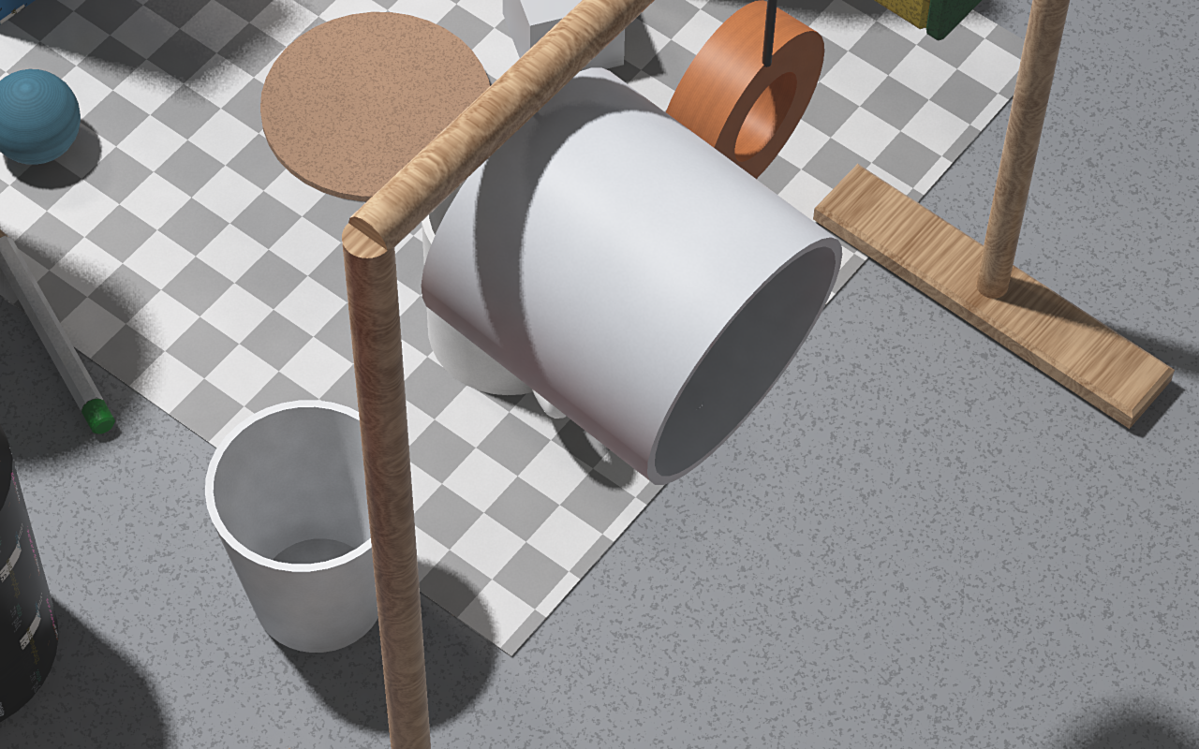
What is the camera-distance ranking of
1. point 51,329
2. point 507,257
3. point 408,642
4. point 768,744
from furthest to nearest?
point 51,329
point 768,744
point 408,642
point 507,257

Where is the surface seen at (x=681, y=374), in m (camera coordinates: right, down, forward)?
(0.021, 0.000, 0.819)

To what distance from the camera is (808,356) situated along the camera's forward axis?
1.309 meters

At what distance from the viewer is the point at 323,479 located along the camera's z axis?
1.226 metres

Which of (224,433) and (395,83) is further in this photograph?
(395,83)

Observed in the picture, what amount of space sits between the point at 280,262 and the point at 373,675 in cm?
19.6

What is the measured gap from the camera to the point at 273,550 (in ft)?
4.089

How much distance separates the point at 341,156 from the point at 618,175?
1.751 feet

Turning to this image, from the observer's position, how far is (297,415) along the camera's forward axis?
47.09 inches

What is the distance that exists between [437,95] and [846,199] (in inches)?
7.15

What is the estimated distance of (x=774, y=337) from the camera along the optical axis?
2.927 ft

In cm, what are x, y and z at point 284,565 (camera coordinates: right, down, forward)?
(-11.4, 6.9, 115.7)

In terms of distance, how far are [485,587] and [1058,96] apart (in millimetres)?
343

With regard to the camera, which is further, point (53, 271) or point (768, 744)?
point (53, 271)

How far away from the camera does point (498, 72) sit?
4.540 ft

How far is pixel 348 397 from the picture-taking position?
4.247 feet

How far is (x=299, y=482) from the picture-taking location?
1.226 m
